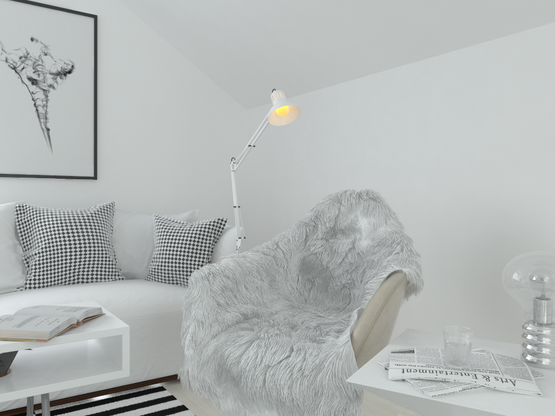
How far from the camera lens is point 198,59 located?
3.45m

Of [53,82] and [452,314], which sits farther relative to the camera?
[53,82]

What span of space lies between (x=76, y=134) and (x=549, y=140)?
265 cm

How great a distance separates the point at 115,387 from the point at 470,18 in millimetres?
2275

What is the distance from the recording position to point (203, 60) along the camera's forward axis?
342 centimetres

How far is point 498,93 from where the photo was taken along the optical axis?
2.08 m

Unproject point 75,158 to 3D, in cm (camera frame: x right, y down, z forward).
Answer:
(-129, -32, 308)

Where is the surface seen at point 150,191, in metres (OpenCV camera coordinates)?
(-0.89, -0.12, 3.37)

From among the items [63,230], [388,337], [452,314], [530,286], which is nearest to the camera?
[530,286]

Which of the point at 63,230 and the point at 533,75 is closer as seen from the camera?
the point at 533,75

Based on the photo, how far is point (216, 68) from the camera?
344 centimetres

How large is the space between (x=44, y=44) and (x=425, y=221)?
98.1 inches

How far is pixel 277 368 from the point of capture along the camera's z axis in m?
1.42

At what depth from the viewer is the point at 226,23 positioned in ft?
9.49

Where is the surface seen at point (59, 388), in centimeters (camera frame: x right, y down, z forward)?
(-64, 53, 141)

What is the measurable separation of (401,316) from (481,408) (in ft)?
5.32

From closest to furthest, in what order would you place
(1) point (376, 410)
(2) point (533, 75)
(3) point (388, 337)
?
(3) point (388, 337)
(2) point (533, 75)
(1) point (376, 410)

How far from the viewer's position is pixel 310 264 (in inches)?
78.9

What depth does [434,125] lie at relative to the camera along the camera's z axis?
234 cm

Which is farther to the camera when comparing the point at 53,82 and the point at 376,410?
the point at 53,82

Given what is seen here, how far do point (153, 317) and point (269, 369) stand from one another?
3.42ft

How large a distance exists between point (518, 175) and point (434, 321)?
81 cm

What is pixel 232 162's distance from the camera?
7.57ft
